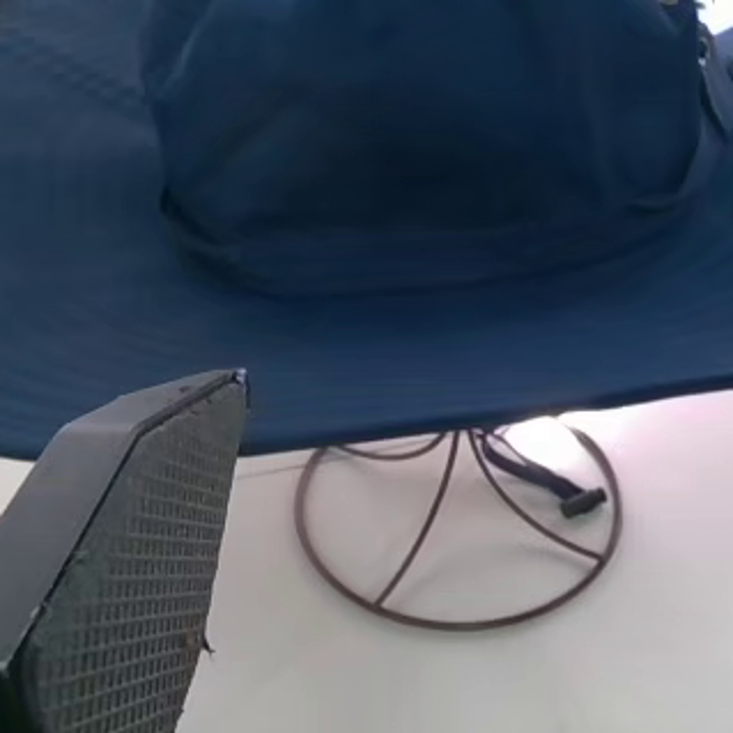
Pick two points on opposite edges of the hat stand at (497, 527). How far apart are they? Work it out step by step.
Actual size ~ 14.6 cm
Opposite edges: (303, 551), (620, 512)
Size in the image = sqrt((620 - 303)**2 + (551 - 512)**2) = 319 px
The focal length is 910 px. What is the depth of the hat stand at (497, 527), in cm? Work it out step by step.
Depth = focal length * actual size / size in the image = 910 * 14.6 / 319 = 41.6 cm
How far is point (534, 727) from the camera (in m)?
0.335
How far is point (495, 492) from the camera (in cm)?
43.0
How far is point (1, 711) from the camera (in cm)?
5.7
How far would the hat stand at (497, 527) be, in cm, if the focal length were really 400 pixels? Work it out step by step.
Depth = focal length * actual size / size in the image = 400 * 14.6 / 319 = 18.3 cm
